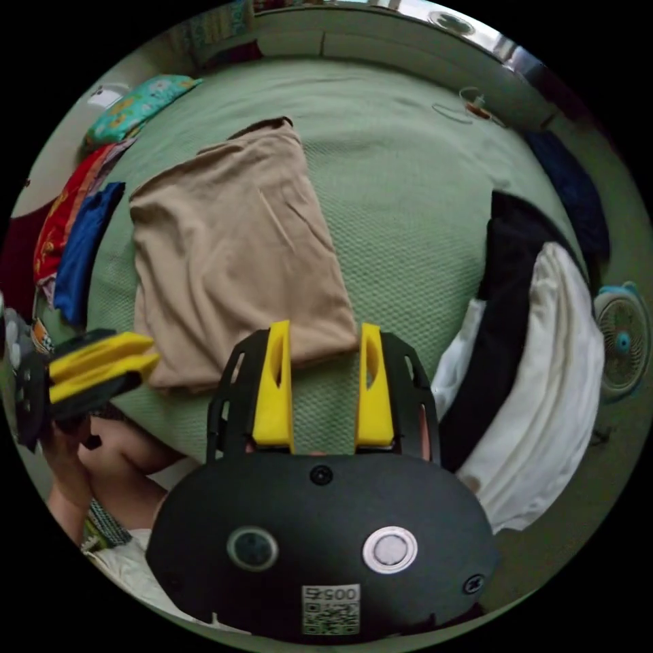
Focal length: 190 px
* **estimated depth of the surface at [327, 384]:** 19.7 centimetres.
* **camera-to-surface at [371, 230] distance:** 20.2 centimetres.
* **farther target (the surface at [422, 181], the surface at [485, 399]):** The surface at [422, 181].
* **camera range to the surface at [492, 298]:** 12.7 centimetres.
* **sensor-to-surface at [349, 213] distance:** 20.4 centimetres.
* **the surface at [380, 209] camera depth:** 20.4 centimetres.
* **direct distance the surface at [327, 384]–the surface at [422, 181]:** 30.8 centimetres.
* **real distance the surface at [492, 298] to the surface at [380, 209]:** 16.4 centimetres.
